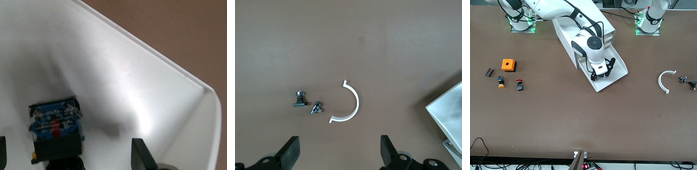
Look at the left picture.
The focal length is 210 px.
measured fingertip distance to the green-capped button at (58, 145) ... 2.0 cm
